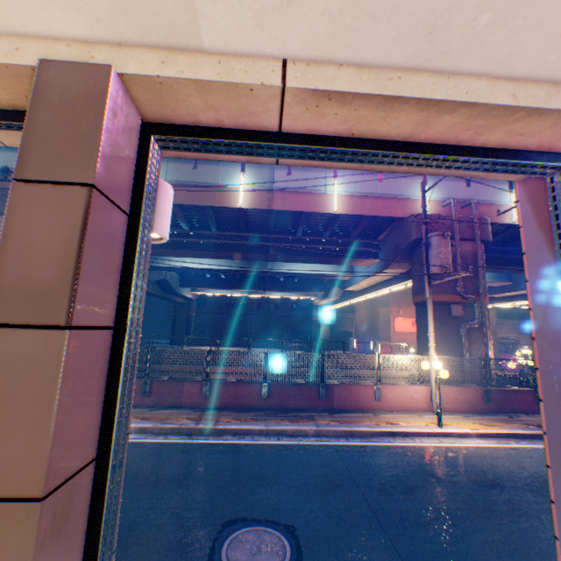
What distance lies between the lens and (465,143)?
164cm

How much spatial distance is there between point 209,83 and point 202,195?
47.2 ft

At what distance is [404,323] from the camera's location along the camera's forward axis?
3083 centimetres

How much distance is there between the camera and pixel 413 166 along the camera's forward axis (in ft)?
5.66

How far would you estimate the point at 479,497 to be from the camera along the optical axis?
19.4 feet

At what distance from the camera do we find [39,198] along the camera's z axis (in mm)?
1108

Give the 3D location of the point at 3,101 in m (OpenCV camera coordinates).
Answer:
(-1.43, -0.92, 1.45)

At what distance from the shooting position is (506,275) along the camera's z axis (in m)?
24.5

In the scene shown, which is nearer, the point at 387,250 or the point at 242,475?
the point at 242,475

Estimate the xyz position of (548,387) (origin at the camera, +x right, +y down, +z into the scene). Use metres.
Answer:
(1.68, 0.67, 1.76)

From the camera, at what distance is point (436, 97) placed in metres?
1.34

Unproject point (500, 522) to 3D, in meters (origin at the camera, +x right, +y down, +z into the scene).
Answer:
(4.02, 4.44, 5.13)

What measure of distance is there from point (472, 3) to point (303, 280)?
33731mm

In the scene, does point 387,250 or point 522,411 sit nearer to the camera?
point 522,411

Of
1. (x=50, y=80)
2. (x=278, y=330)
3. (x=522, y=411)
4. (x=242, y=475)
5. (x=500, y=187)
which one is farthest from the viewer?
(x=278, y=330)

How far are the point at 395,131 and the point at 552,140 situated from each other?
2.96ft

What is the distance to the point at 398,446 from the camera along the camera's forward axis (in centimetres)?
842

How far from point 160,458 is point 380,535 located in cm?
530

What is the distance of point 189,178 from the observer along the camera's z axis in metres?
14.8

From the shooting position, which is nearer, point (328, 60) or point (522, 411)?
point (328, 60)

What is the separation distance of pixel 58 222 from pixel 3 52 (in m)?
0.88

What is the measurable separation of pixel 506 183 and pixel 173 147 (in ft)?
66.1

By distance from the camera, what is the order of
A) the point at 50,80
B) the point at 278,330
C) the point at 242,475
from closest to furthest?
1. the point at 50,80
2. the point at 242,475
3. the point at 278,330
